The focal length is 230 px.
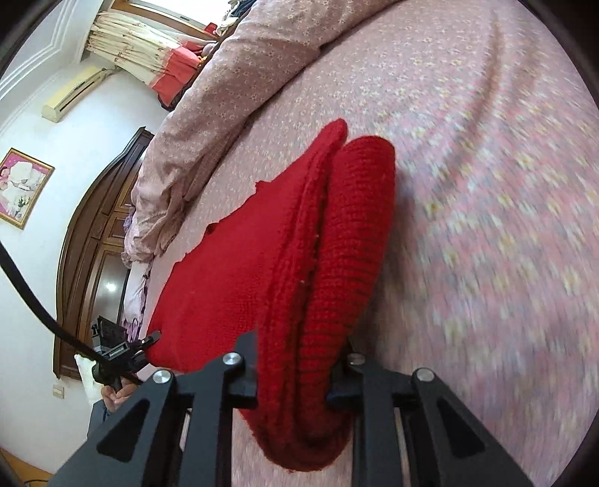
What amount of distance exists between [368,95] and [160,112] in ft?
8.415

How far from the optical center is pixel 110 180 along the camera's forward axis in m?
1.324

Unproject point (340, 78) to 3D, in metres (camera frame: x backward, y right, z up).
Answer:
(-0.227, 0.067, 0.232)

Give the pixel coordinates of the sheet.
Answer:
(487, 187)

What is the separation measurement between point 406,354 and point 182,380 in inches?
4.13

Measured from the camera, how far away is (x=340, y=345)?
83 millimetres

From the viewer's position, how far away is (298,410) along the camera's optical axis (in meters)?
0.074

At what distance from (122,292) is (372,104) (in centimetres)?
151.1

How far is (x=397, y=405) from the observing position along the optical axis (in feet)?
0.214

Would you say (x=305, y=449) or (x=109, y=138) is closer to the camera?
(x=305, y=449)

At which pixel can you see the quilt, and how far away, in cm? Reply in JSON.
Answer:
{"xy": [225, 75], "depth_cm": 31.7}

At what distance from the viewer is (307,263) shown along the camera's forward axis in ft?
0.300

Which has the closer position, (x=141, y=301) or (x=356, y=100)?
(x=356, y=100)

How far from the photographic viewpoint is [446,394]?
0.054 meters

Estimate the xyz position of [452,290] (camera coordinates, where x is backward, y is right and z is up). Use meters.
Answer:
(-0.091, 0.080, -0.017)

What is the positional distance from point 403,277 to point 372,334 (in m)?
0.037

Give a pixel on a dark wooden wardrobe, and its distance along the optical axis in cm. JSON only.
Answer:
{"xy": [94, 244], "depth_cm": 115.6}

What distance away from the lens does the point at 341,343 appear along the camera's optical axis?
0.273 ft

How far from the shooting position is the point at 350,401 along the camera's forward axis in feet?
0.221

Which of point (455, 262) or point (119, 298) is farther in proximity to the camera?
point (119, 298)
